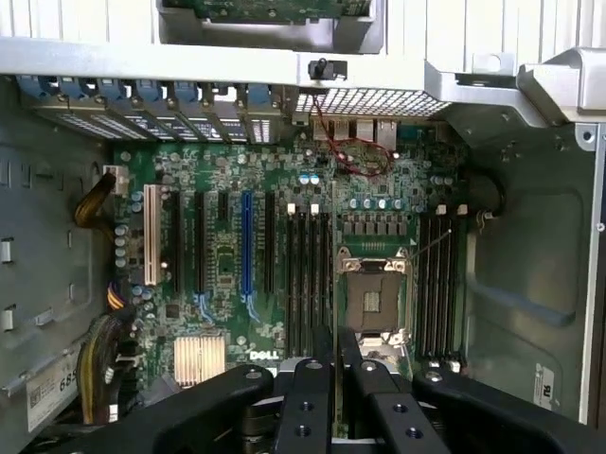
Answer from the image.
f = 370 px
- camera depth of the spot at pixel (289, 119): 12.3 in
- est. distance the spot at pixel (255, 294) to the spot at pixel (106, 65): 8.7 in
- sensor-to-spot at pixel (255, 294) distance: 13.4 in
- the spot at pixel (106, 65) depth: 6.9 in
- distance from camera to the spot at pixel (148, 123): 10.2 in
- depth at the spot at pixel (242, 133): 11.2 in
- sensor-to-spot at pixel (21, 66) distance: 6.8 in
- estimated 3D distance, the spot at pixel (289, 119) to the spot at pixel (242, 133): 1.9 in
